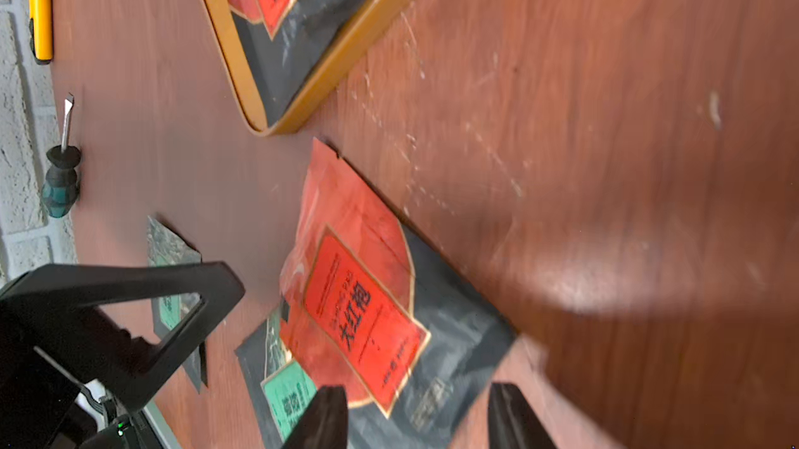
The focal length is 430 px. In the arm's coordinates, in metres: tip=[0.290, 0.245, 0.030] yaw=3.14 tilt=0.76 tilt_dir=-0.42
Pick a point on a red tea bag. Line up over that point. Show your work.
Red tea bag: pixel (359, 316)
Going straight down, the gripper lands at: (481, 362)
Offset right in the picture ≈ -0.049 m
Offset up in the picture ≈ -0.005 m (as if seen from straight overhead; perspective puts the point's pixel above the landing spot)
Picture right, in the arm's axes = (cos(yaw), sin(yaw)) = (cos(3.14), sin(3.14)) = (-1.000, 0.002)
Picture up, in the arm's axes = (-sin(yaw), cos(yaw)) = (-0.002, -1.000)
Move = offset right × picture right + offset up × picture up = -0.049 × (-1.000, 0.002) + (-0.005) × (-0.002, -1.000) = (0.049, 0.005) m
New position = tip + move = (0.290, 0.245) + (0.049, 0.005) = (0.339, 0.250) m
Distance to move = √(0.049² + 0.005²) = 0.049 m
Lined up already (within 0.02 m)? 0.049 ≥ 0.02, so no
